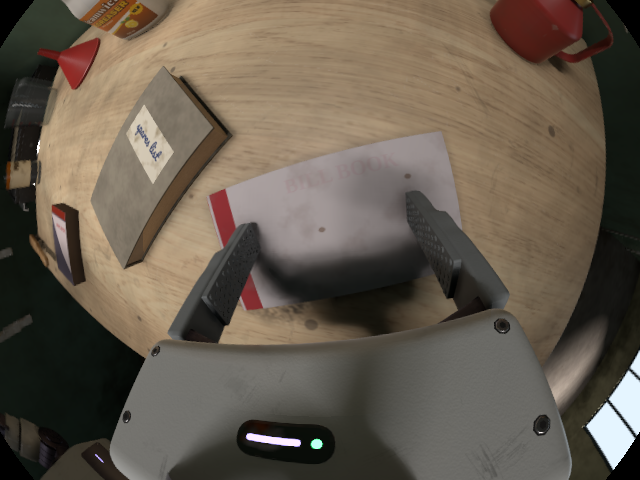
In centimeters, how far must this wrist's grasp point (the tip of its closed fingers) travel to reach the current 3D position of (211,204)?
9.1

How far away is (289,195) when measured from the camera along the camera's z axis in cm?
14.9

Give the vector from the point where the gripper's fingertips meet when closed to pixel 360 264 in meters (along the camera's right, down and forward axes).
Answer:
(0.023, 0.029, 0.007)

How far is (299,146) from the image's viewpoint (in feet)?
0.515

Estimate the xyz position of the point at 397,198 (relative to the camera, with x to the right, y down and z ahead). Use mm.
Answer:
(51, -27, 140)

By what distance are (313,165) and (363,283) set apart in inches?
3.48

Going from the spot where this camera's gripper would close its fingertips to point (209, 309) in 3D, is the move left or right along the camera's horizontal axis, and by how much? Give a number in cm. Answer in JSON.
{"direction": "left", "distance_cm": 5.8}

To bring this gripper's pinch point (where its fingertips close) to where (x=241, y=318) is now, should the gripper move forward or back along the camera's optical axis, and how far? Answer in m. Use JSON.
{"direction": "forward", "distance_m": 0.050}

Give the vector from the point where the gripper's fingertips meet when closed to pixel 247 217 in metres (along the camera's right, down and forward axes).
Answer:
(-0.058, -0.004, 0.011)

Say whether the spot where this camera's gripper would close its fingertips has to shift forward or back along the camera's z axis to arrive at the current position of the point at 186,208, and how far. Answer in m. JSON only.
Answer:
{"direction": "forward", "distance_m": 0.035}

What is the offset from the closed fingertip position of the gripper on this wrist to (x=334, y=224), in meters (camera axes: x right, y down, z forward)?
(0.004, 0.002, 0.004)

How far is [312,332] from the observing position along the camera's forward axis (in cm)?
18.8

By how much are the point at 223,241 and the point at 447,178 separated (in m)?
0.170

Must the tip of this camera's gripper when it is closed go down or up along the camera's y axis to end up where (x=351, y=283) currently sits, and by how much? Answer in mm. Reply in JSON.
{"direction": "down", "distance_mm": 43}

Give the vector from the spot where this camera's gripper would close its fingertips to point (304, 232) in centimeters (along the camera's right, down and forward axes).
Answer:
(-1.6, 0.7, 0.8)

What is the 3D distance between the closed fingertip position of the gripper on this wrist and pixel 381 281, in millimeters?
57

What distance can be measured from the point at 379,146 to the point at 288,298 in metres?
0.127

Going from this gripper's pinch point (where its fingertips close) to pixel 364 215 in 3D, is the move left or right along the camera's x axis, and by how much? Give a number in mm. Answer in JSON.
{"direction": "right", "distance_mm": 24}

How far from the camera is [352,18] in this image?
0.125m

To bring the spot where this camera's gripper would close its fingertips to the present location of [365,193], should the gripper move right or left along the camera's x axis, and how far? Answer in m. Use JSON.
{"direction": "right", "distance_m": 0.024}
